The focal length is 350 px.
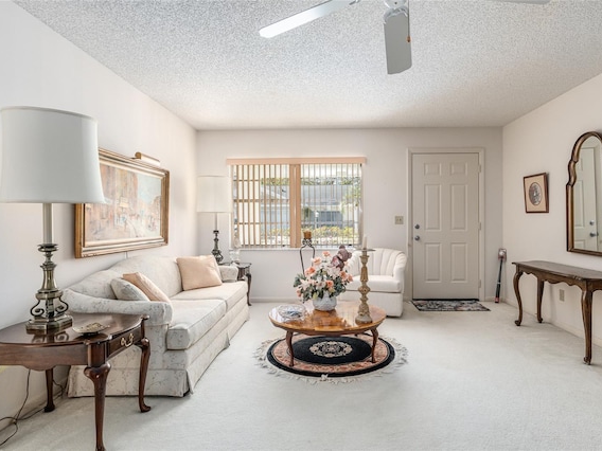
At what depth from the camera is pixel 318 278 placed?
2.98 metres

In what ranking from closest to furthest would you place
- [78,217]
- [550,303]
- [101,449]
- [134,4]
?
[101,449] → [134,4] → [78,217] → [550,303]

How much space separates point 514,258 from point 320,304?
3.06m

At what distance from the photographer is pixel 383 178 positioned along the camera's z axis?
495cm

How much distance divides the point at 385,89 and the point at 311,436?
9.98ft

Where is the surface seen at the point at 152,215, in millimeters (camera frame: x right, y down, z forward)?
(-1563, -106, 3726)

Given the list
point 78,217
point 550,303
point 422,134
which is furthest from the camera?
point 422,134

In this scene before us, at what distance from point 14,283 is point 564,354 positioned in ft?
13.6

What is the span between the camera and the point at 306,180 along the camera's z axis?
503 centimetres

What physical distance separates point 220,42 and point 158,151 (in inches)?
69.5

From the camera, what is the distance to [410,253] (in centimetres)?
492

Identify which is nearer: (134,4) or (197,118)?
(134,4)

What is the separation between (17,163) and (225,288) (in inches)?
87.3

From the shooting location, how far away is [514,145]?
14.9ft

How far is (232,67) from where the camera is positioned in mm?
2947

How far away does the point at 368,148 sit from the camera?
16.3 feet

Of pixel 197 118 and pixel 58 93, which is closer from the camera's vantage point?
pixel 58 93

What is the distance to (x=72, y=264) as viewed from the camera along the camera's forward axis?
2.63 m

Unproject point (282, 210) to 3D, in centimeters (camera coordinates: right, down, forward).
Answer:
(-26, -22, 505)

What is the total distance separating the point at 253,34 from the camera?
2.44 m

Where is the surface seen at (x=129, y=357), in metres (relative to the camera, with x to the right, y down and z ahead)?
(-1.13, 0.88, 2.35)

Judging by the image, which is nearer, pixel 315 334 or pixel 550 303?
pixel 315 334

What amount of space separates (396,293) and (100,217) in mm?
3122
